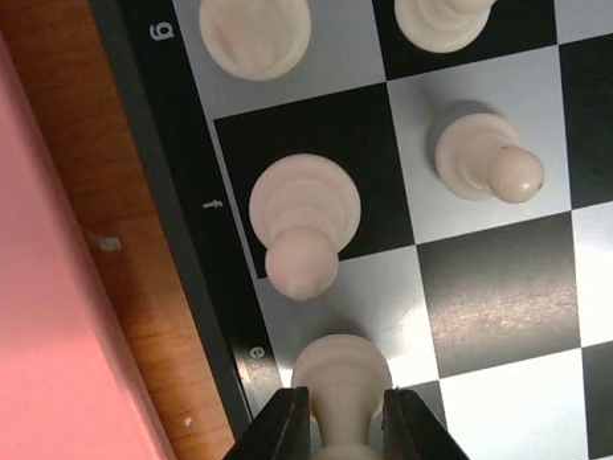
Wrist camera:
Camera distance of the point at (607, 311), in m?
0.104 m

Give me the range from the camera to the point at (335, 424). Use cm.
9.2 cm

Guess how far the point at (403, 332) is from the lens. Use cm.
10.6 cm

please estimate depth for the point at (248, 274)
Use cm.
10.2 cm

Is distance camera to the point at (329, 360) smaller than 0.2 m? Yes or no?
yes

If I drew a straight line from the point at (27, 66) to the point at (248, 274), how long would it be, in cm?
6.1 cm

